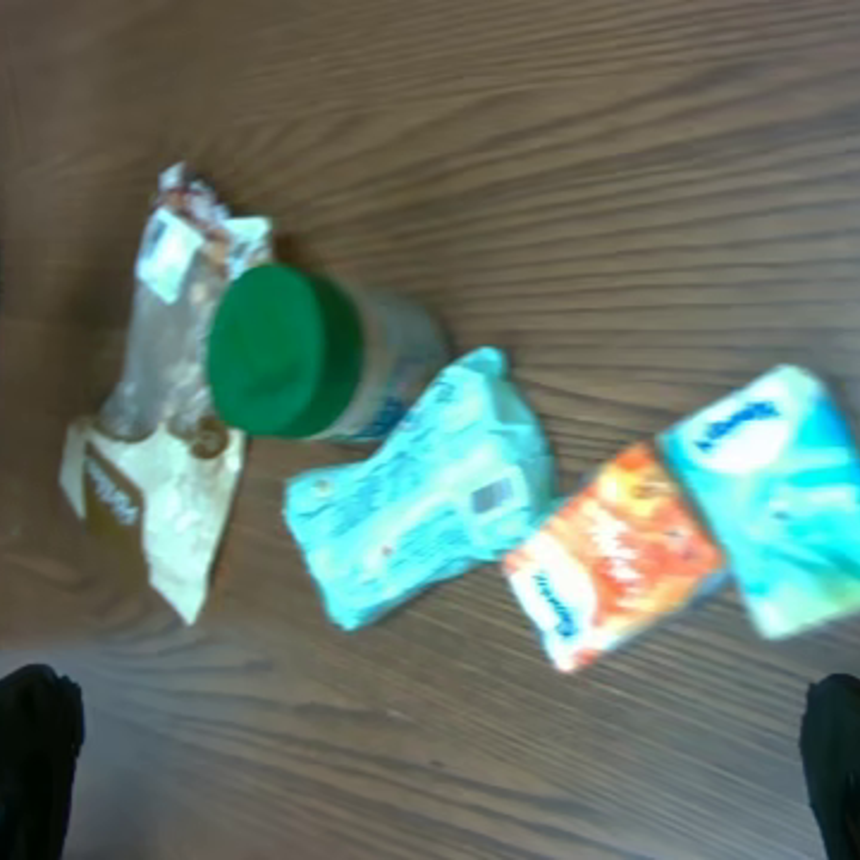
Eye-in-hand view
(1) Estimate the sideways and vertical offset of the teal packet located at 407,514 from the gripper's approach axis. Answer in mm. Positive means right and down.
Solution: [-22, 96]
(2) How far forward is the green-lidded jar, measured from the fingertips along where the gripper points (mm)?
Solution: 190
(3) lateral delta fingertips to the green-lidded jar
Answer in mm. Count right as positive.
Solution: -47
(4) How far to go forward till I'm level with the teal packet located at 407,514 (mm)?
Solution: 206
